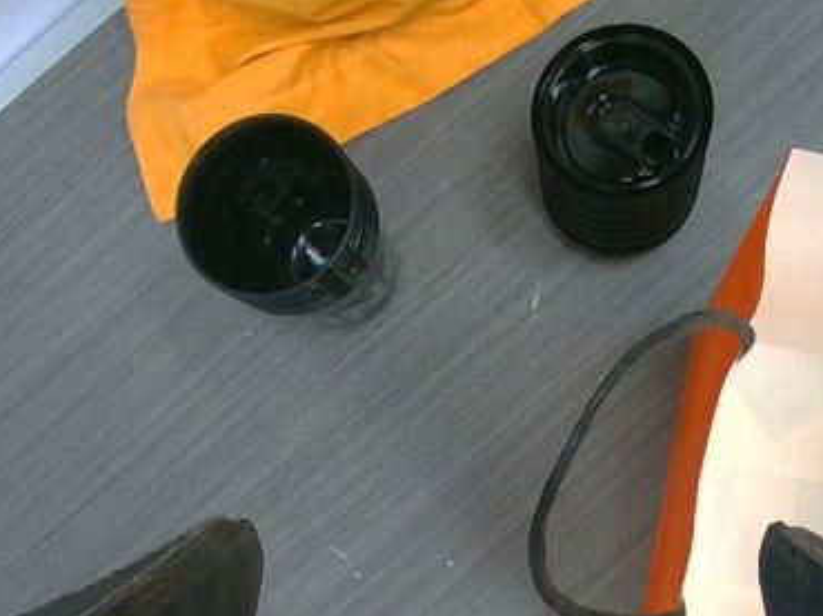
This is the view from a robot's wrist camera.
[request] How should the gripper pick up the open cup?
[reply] Grasp it gently around its sides and keep it upright.
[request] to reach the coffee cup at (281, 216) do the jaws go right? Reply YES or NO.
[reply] NO.
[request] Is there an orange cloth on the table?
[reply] Yes, there is.
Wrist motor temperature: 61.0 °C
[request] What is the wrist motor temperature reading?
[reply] 61.0 °C
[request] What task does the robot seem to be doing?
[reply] It seems to be handling items on a table, perhaps packing the cups into the paper bag.
